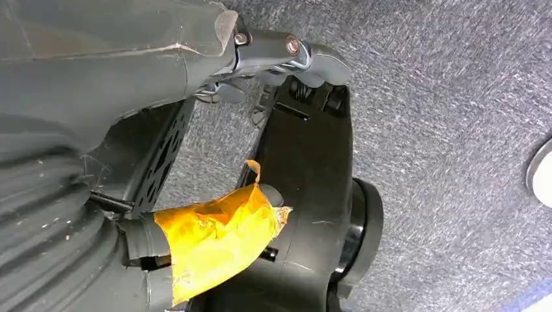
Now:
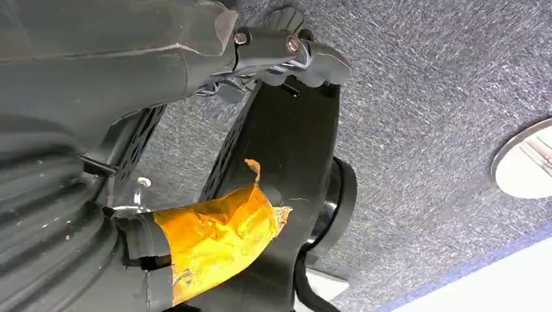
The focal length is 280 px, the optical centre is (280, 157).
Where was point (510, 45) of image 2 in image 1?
[517, 55]
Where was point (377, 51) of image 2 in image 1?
[383, 77]
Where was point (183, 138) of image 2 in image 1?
[201, 185]
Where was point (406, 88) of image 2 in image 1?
[417, 109]
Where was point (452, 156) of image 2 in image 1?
[479, 173]
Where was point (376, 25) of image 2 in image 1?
[377, 53]
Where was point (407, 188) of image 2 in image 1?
[438, 212]
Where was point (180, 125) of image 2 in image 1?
[198, 172]
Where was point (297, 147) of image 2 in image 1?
[313, 169]
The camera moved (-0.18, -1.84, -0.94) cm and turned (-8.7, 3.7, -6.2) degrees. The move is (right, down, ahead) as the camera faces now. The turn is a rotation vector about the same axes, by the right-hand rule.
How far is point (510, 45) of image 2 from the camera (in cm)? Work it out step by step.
Match in image 1: (517, 55)
Lens distortion: small
With the camera's turn undone = (517, 55) rotated by (8.7, -3.7, 6.2) degrees = (512, 37)
Shift in y = 37 - 45 = -8 px, too small to triangulate
Depth ≈ 75.3 cm
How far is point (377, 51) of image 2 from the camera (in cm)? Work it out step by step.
Match in image 1: (383, 77)
Lens distortion: small
With the camera's turn undone = (383, 77) rotated by (8.7, -3.7, 6.2) degrees = (378, 42)
Shift in y = 42 - 51 = -9 px, too small to triangulate
Depth ≈ 77.8 cm
